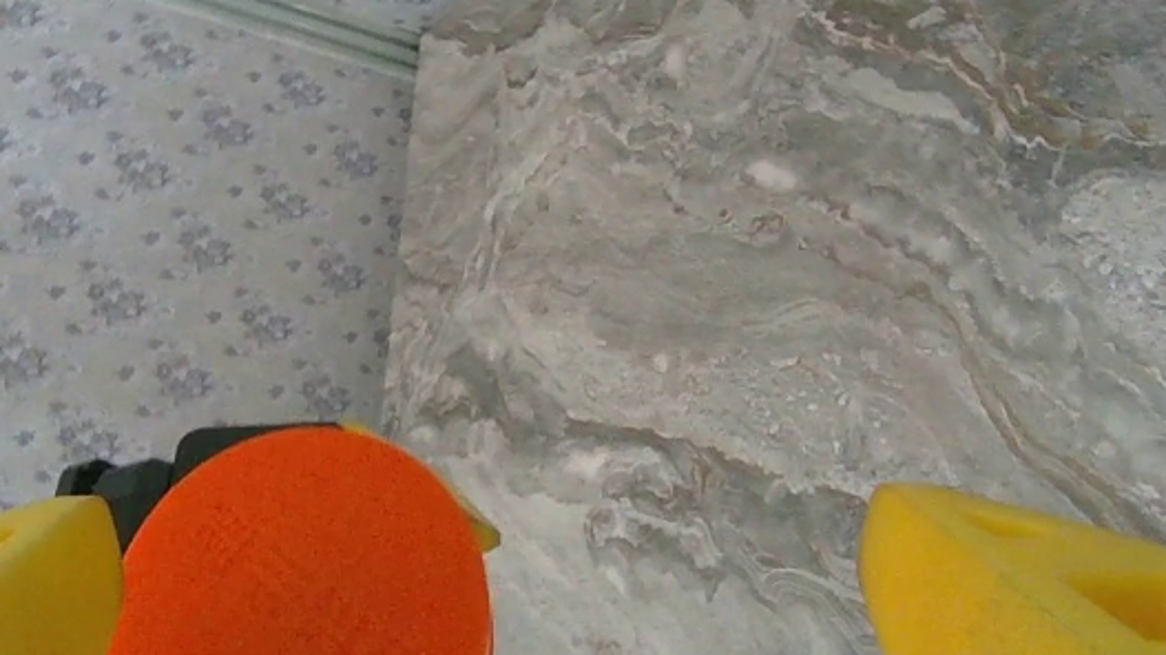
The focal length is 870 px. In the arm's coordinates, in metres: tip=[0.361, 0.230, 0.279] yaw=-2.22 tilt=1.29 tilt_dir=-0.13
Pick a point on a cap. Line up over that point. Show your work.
Cap: pixel (297, 589)
Spot straight below the gripper: right of the image
Offset right in the image ~ -0.039 m
Offset up in the image ~ -0.001 m
Image right, in the arm's axes = (cos(yaw), sin(yaw)) = (cos(-2.22), sin(-2.22)) = (-0.605, -0.797)
Image up, in the arm's axes = (-sin(yaw), cos(yaw)) = (0.797, -0.605)
Move = offset right * image right + offset up * image up = -0.039 * (-0.605, -0.797) + (-0.001) * (0.797, -0.605) = (0.023, 0.032) m
Target = tip + move = (0.361, 0.230) + (0.023, 0.032) = (0.384, 0.262) m
Length of the move = sqrt(0.023**2 + 0.032**2) = 0.039 m
Lined up before the move (within 0.02 m)? 0.039 >= 0.02, so no
